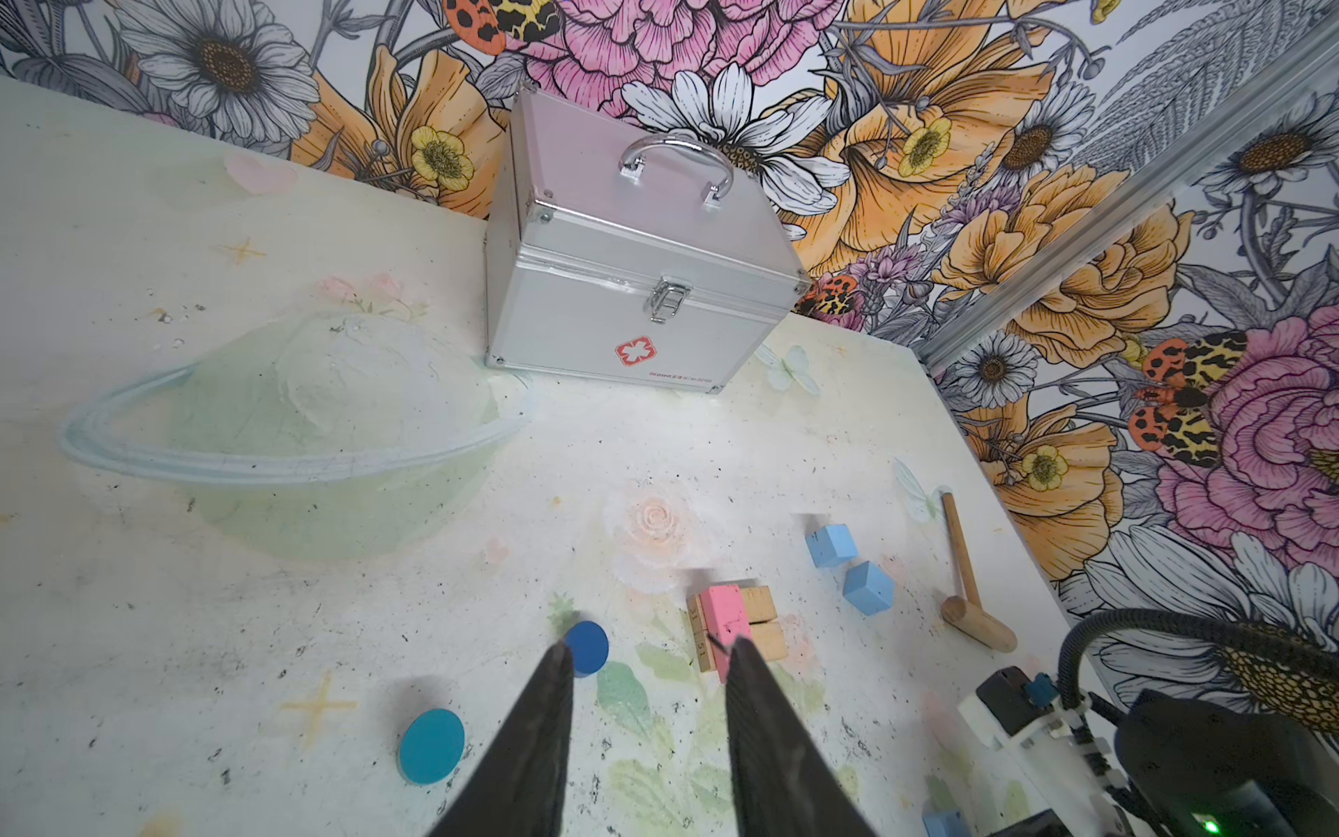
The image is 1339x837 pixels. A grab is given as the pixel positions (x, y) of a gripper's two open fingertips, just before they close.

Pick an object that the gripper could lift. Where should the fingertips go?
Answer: [[858, 557], [865, 628]]

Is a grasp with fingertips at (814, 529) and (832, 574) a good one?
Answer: Yes

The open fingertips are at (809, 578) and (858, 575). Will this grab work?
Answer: No

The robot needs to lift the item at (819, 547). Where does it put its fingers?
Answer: [[815, 526], [838, 577]]

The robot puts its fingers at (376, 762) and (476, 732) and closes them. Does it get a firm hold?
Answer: Yes

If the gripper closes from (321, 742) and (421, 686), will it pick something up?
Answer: No

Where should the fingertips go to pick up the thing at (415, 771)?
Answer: [[402, 707], [456, 795]]

